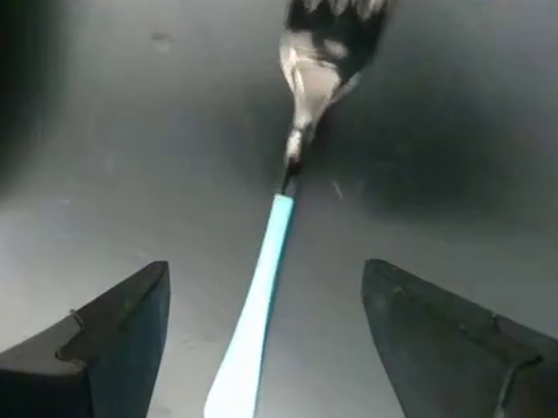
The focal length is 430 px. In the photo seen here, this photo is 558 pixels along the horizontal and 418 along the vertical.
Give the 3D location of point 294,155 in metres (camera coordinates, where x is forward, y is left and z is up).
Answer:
(0.132, -0.004, 0.016)

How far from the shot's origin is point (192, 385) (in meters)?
0.176

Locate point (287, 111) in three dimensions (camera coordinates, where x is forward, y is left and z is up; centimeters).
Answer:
(12.8, -0.2, 2.9)

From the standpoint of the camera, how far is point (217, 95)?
0.428ft

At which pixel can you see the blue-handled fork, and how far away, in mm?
(261, 262), 146 mm

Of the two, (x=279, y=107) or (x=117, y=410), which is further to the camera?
(x=279, y=107)

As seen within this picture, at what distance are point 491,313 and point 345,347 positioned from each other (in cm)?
7.9

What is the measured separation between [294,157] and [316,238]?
2.8 centimetres

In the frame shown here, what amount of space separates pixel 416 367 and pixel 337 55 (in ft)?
0.264

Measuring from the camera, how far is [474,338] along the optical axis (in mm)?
70

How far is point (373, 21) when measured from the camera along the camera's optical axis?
4.54 inches

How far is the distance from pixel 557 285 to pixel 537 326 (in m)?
0.014

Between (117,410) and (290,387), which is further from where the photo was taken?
(290,387)

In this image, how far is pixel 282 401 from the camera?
0.168 meters

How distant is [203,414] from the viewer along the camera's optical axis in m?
0.180

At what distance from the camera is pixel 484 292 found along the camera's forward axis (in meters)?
0.135

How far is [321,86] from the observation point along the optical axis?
12.3 centimetres

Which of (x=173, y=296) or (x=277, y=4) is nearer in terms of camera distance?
(x=277, y=4)
